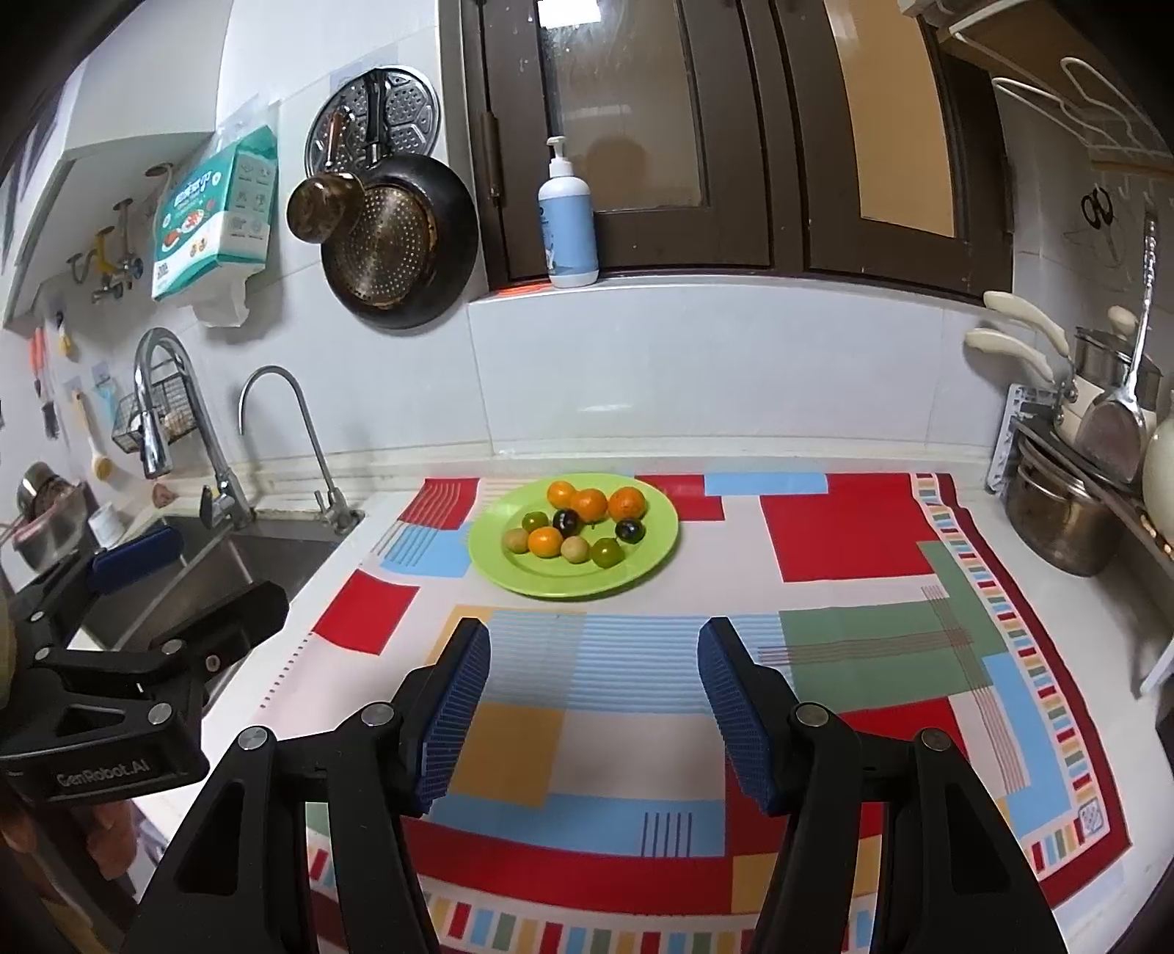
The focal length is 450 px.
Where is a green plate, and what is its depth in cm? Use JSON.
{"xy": [527, 574], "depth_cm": 41.9}
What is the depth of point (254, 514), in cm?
63.6
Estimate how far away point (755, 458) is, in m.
0.519
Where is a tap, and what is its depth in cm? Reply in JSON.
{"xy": [221, 508], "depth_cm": 56.6}
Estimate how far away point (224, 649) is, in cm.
9.1
